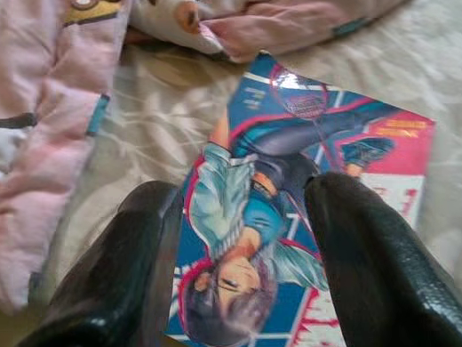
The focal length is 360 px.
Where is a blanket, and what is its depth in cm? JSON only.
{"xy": [234, 10], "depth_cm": 25.5}
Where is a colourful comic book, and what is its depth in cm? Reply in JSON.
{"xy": [253, 308], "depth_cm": 17.6}
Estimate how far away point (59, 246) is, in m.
0.20
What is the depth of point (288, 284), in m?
0.18
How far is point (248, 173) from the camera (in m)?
0.21
